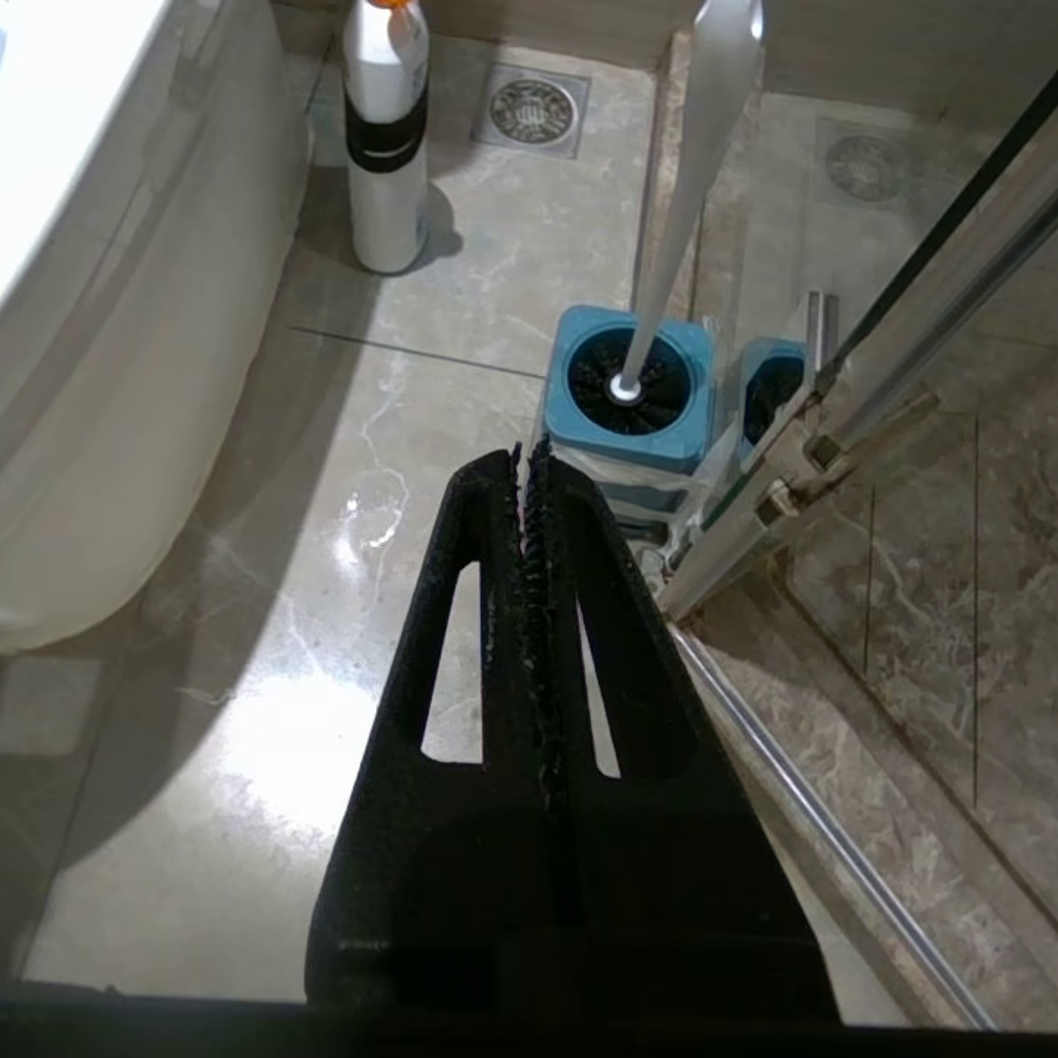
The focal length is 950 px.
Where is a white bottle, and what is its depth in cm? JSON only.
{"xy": [397, 240], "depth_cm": 78.4}
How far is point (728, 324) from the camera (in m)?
0.753
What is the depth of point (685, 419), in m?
0.584
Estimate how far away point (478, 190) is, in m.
0.863
